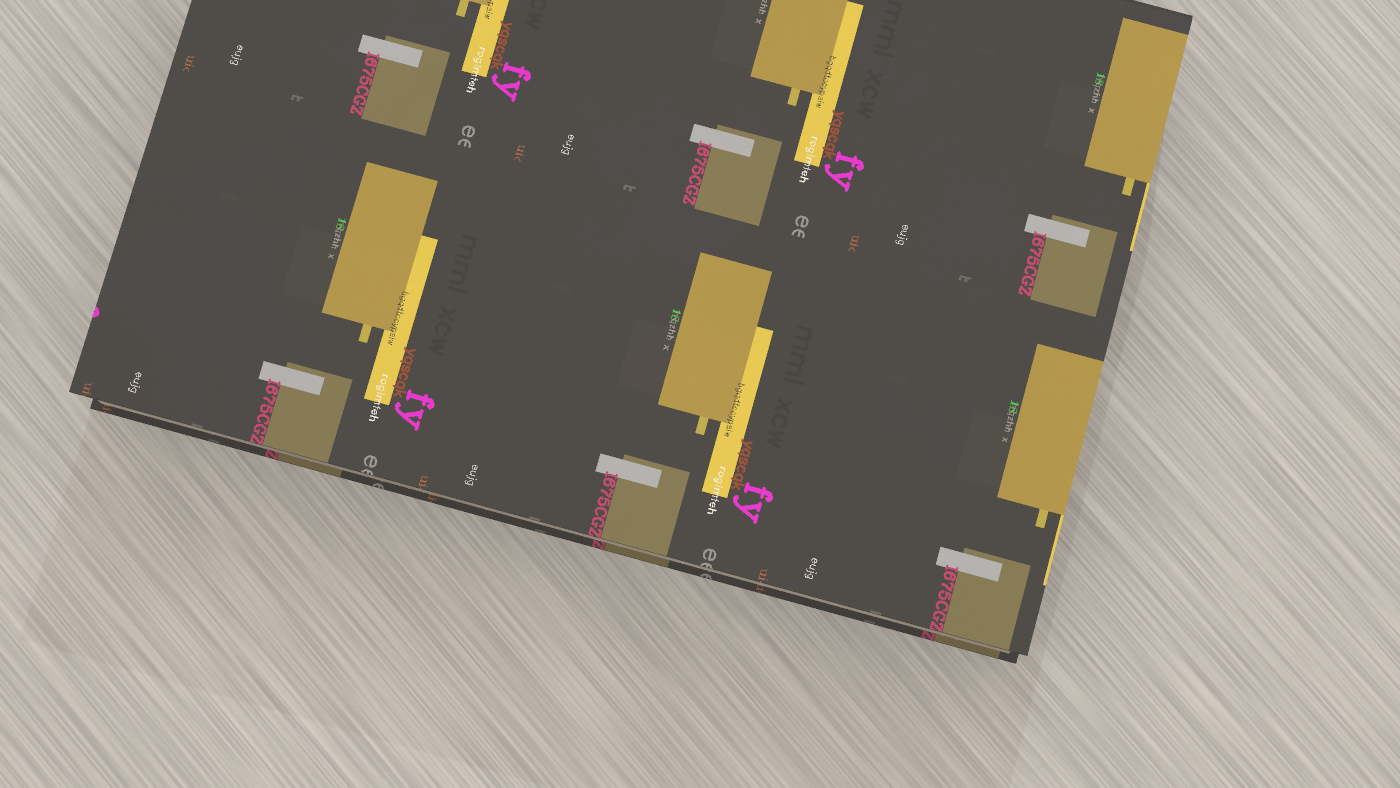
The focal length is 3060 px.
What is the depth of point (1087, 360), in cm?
59.8
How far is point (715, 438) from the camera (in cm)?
59.6
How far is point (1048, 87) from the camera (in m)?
0.61
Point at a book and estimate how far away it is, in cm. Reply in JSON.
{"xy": [659, 273], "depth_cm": 60.1}
